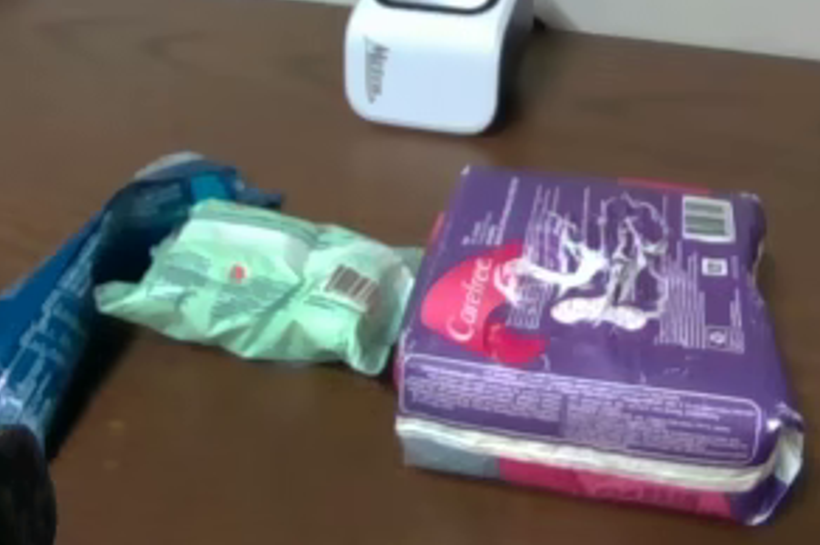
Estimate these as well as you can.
- Would pushing the purple package to the right, as seen from the camera, move it toward the green packet near 276,287?
- no
- If someone behind the camera can't find the white scanner, should I say check to the right or left of the green packet near 276,287?
- right
- Tapping the purple package on its left edge sends it which way, away from the centre or toward the centre of the image?
- away from the centre
- Moving straight from the camera at a steady speed, which of the purple package or the white scanner would be reached later?
- the white scanner
- A robot reported the white scanner as the more distant object compared with the purple package. Was that report accurate?
- yes
